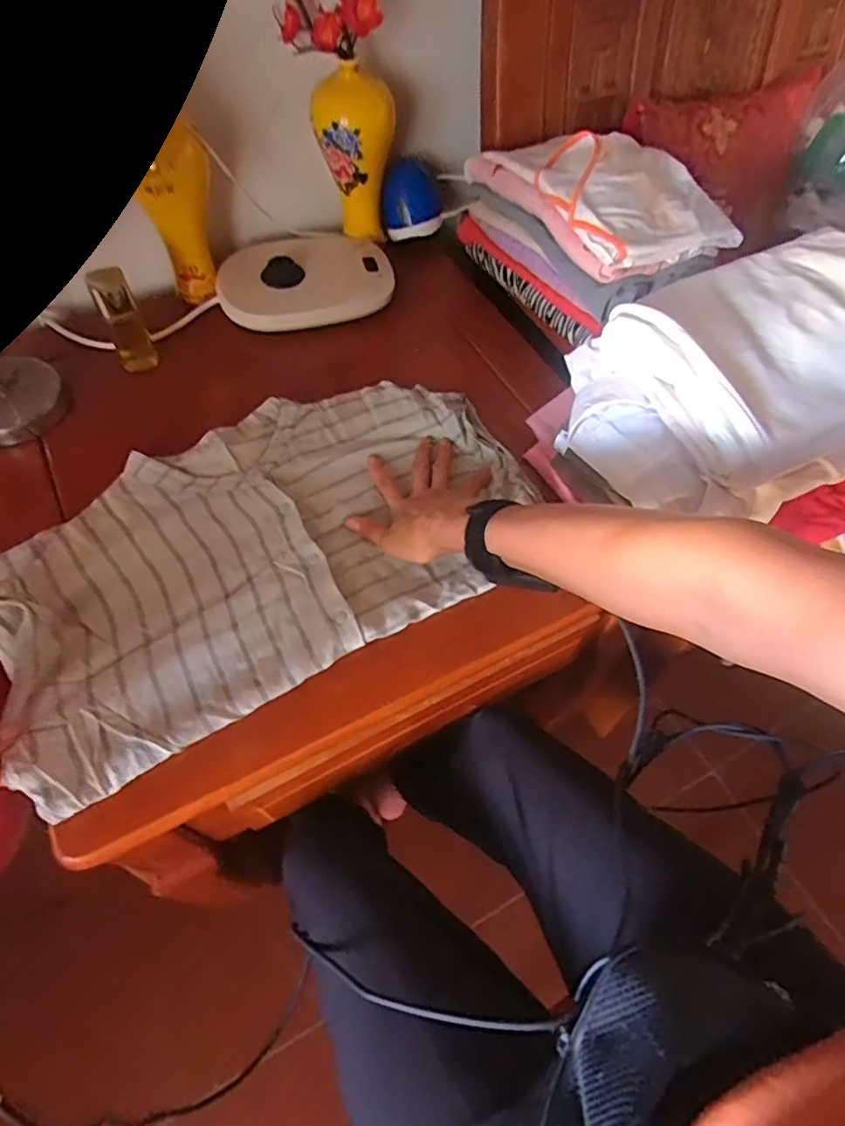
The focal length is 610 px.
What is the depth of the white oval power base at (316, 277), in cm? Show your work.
Edges: (216, 295), (394, 270)
Physical span ≈ 23.3 cm
Span in the image = √((394 - 216)² + (295 - 270)²) = 180 px
Depth = focal length · physical span / span in the image = 610 · 23.3 / 180 = 79.0 cm
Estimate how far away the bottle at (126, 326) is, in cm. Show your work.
Edges: (101, 268), (146, 371)
Physical span ≈ 12.9 cm
Span in the image = √((146 - 101)² + (371 - 268)²) = 112 px
Depth = focal length · physical span / span in the image = 610 · 12.9 / 112 = 70.3 cm
